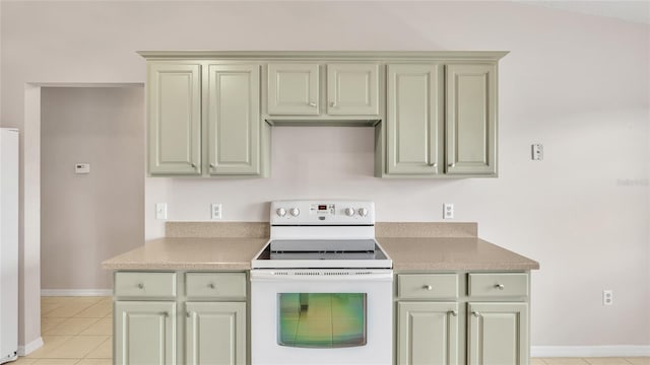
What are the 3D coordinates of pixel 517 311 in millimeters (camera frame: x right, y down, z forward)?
(1034, 696, 1952)

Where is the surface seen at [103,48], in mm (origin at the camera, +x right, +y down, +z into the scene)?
(-1654, -1003, 2709)

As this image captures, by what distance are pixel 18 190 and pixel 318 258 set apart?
2.41 m

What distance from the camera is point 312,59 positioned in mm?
2350

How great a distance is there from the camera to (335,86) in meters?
2.35

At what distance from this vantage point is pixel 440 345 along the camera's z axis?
1962 millimetres

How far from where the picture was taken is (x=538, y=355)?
109 inches

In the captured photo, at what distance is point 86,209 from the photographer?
4.09 meters

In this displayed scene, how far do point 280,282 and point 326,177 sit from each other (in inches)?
39.2

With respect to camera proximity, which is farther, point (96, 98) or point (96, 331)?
point (96, 98)

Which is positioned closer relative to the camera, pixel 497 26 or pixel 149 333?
pixel 149 333

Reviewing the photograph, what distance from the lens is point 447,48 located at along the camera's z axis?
2725mm

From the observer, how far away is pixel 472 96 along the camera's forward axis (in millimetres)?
2350

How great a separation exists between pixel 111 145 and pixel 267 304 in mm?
3150

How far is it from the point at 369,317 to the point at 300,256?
1.68 ft

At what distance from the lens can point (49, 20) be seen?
271 cm

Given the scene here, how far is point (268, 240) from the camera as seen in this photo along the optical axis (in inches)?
101

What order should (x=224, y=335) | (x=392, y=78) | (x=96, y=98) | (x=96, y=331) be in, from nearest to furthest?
1. (x=224, y=335)
2. (x=392, y=78)
3. (x=96, y=331)
4. (x=96, y=98)

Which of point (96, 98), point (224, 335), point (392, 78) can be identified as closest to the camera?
point (224, 335)

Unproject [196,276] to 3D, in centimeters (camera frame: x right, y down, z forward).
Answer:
(-70, 51, 197)

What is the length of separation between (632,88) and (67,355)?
477 cm

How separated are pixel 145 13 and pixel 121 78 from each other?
519 mm

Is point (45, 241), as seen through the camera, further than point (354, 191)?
Yes
